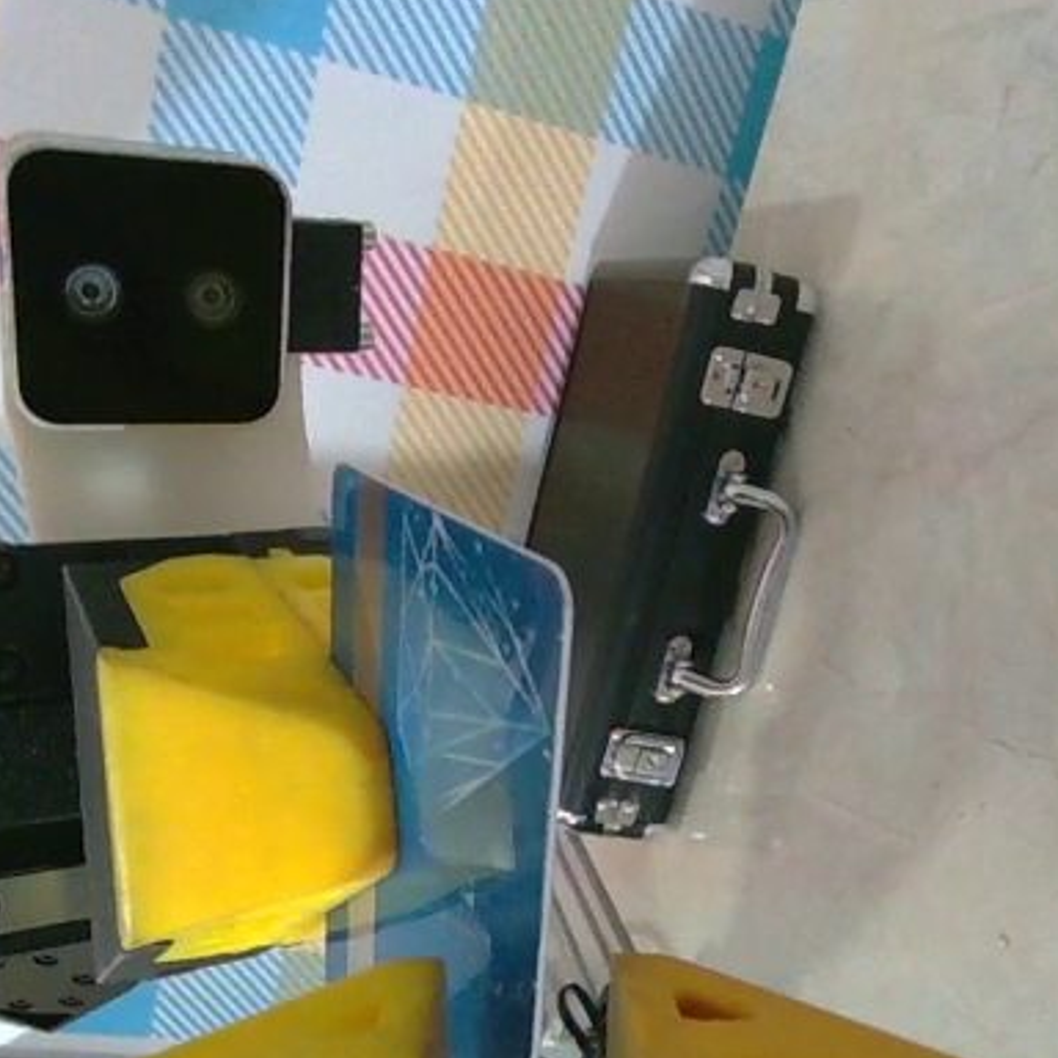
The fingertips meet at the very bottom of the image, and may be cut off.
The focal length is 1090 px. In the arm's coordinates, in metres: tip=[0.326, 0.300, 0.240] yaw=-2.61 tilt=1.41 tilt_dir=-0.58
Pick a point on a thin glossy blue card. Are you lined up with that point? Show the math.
Thin glossy blue card: pixel (483, 673)
Going straight down, the gripper lands: right of the image
Gap right in the image ≈ 0.017 m (measured in the arm's xy plane; from this camera angle, the point appears left of the landing spot)
Gap up in the image ≈ 0.023 m
Image right, in the arm's axes = (cos(yaw), sin(yaw)) = (cos(-2.61), sin(-2.61)) = (-0.862, -0.507)
Image up, in the arm's axes = (-sin(yaw), cos(yaw)) = (0.507, -0.862)
Move = gap right × image right + gap up × image up = 0.017 × (-0.862, -0.507) + 0.023 × (0.507, -0.862) = (-0.003, -0.028) m
New position = tip + move = (0.326, 0.300) + (-0.003, -0.028) = (0.323, 0.272) m
Distance to move = √((-0.003)² + (-0.028)²) = 0.028 m
Lined up (within 0.02 m)? 0.028 ≥ 0.02, so no
